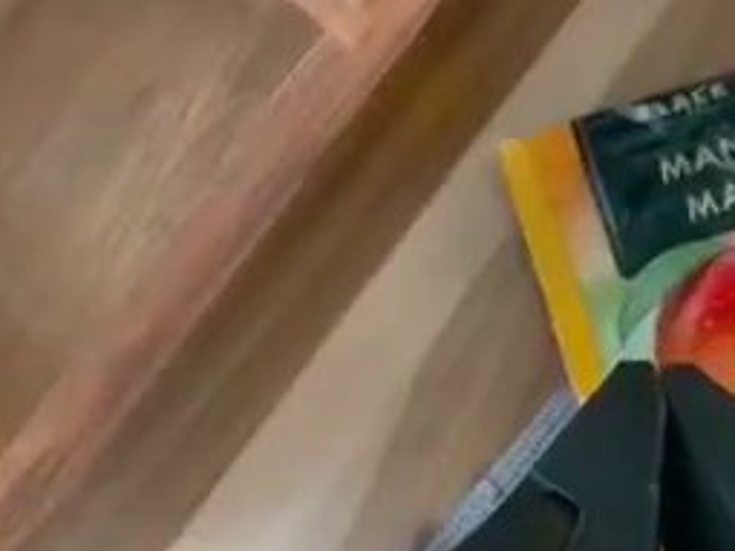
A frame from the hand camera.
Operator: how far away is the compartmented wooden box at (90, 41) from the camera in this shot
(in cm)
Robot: The picture puts the compartmented wooden box at (90, 41) at a depth of 16.0 cm.
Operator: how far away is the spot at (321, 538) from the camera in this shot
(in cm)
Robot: The picture puts the spot at (321, 538) at a depth of 15.0 cm.
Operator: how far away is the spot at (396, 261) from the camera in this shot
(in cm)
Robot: The picture puts the spot at (396, 261) at a depth of 14.8 cm.
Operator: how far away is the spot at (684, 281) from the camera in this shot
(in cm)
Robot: The picture puts the spot at (684, 281) at a depth of 13.1 cm.
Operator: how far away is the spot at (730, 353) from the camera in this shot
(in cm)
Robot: The picture puts the spot at (730, 353) at a depth of 12.9 cm.
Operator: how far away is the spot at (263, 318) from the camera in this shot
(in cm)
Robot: The picture puts the spot at (263, 318) at a depth of 13.5 cm.
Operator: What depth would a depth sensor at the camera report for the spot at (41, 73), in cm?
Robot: The spot at (41, 73) sits 16.1 cm from the camera.
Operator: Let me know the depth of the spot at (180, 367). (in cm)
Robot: Looking through the camera, the spot at (180, 367) is about 11.4 cm away.
